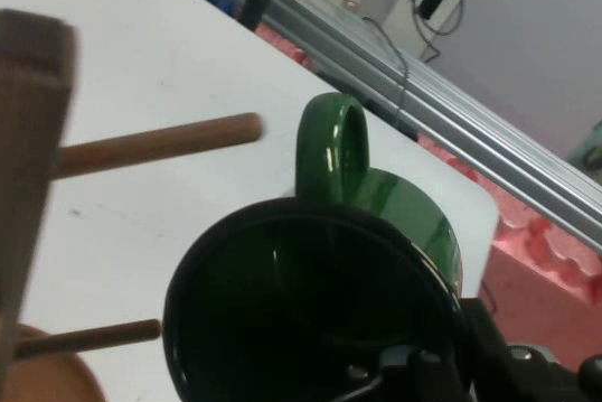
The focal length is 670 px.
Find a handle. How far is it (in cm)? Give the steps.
Position in the image: (189, 139)
Endpoints: (57, 163), (260, 125)
Span in the image = √((260 - 57)² + (163 - 125)²) = 207 px
True span ≈ 5.9 cm
Distance from the camera = focal length · true span / span in the image = 670 · 5.9 / 207 = 19.1 cm
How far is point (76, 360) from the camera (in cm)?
43.9
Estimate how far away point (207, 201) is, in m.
0.575
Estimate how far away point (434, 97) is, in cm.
93.3
